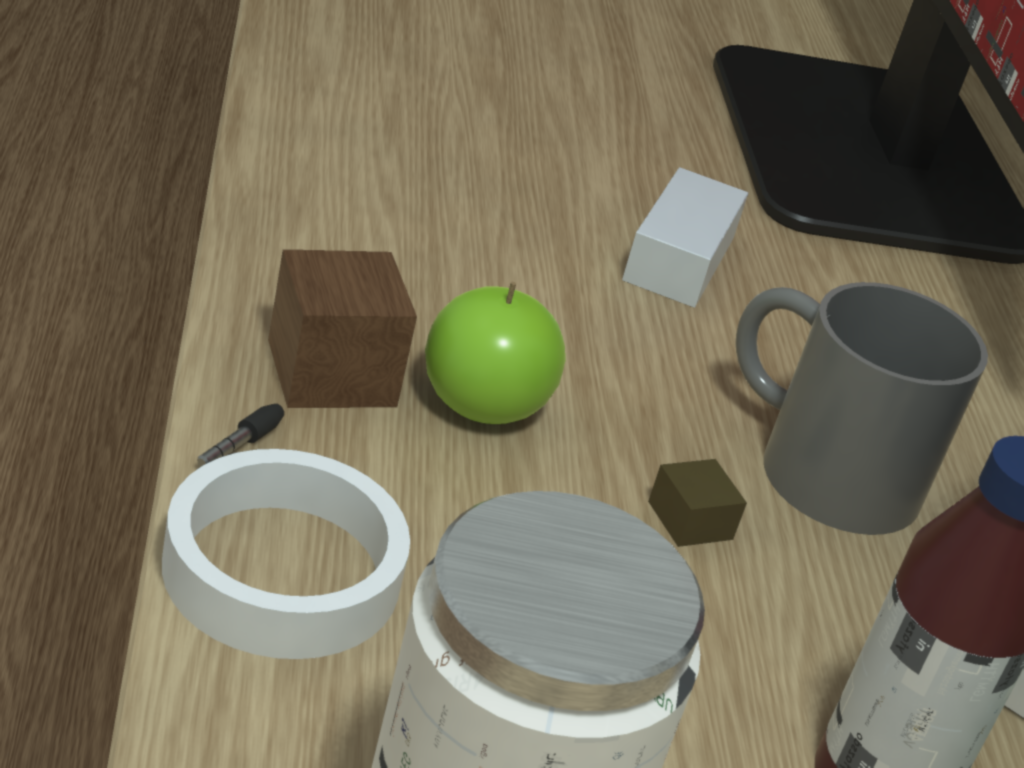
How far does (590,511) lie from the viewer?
22.01 inches

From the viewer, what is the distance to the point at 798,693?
70.5 centimetres

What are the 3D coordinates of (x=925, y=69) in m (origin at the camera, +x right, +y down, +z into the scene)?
(0.240, -0.183, 1.040)

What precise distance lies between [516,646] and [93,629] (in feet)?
4.485

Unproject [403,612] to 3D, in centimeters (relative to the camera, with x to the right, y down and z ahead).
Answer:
(-4.2, 8.9, 69.5)

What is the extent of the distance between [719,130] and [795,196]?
0.299ft

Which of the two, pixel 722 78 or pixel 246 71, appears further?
pixel 722 78

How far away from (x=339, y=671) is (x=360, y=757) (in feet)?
0.136

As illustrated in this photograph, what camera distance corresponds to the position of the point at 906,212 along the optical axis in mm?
1031

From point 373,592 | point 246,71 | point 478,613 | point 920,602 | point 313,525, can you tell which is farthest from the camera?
point 246,71

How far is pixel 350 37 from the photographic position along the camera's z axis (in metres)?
1.083

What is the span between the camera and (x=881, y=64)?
4.002ft

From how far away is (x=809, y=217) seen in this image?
1001 millimetres

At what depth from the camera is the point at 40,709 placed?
1698mm

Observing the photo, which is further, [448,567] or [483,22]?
[483,22]

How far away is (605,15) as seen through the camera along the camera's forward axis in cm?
118.8

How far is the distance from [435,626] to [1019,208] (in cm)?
65.3
